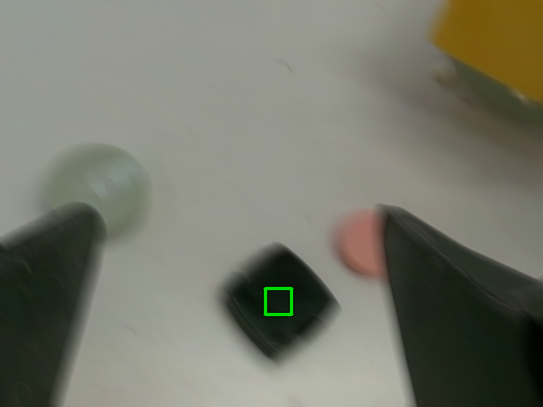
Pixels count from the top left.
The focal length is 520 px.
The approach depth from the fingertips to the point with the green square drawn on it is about 7.8 centimetres.
